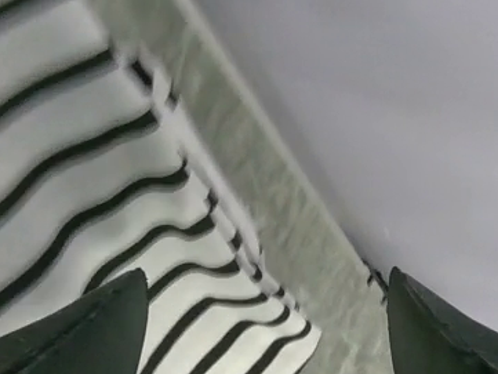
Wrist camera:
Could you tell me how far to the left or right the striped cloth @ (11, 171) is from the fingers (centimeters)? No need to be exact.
7 left
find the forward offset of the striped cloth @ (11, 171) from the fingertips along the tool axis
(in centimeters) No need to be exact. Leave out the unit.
2
